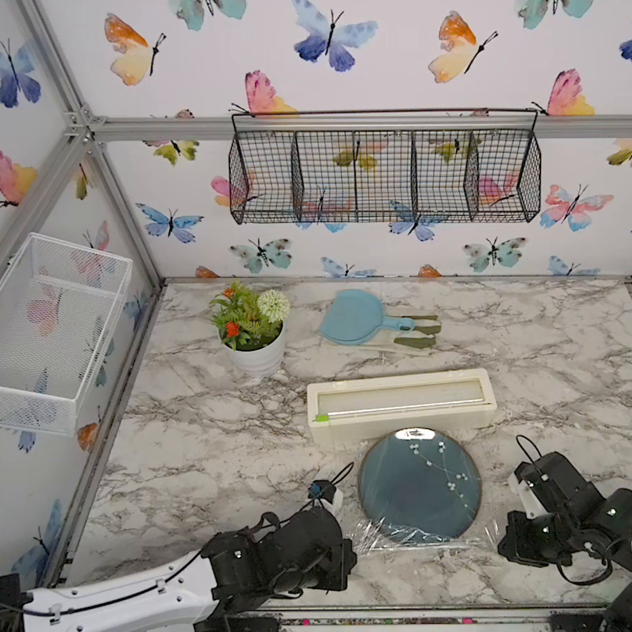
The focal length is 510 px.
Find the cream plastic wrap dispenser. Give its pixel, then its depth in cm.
(357, 407), 93.3 cm
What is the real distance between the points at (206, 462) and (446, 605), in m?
0.481
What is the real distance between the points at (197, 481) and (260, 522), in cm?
32.2
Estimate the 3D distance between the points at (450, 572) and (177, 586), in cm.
45.1
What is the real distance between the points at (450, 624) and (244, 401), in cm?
54.2
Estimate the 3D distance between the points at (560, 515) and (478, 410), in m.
0.265
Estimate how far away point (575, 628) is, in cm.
76.4
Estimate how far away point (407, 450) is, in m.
0.940
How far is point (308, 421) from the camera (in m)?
0.910
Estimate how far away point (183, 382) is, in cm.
105.3
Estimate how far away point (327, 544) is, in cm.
62.5
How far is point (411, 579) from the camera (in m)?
0.817
